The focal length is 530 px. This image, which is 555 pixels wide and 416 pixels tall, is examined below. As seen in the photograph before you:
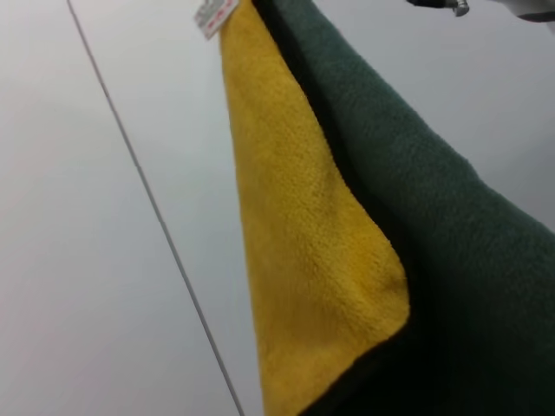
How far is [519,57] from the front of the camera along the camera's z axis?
70.1 cm

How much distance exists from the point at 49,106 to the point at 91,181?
0.101m

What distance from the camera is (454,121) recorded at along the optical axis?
75.2 cm

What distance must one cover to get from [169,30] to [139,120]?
20.9 centimetres

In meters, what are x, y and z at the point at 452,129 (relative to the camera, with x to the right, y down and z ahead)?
(0.256, -0.116, 0.755)

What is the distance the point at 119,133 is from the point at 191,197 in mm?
114

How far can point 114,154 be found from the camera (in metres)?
0.616

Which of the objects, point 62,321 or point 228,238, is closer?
point 62,321

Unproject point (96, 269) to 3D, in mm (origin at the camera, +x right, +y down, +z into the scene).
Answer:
(-176, 58, 533)

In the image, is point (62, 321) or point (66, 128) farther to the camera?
point (66, 128)

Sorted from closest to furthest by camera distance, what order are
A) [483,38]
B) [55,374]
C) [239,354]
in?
1. [55,374]
2. [239,354]
3. [483,38]

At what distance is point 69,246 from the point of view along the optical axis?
0.524 metres

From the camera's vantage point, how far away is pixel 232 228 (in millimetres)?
672

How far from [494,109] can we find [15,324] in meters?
0.630

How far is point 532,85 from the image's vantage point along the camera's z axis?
693 millimetres

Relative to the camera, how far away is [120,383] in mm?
502

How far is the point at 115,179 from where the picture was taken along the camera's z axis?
59.9cm

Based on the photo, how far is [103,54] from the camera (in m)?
0.688

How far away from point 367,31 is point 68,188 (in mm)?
527

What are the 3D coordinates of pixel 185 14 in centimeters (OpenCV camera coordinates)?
(-14.0, -31.7, 85.6)

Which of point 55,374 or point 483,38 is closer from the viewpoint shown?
point 55,374

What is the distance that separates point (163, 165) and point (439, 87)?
410 millimetres

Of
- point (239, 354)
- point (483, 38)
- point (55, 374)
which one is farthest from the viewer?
point (483, 38)
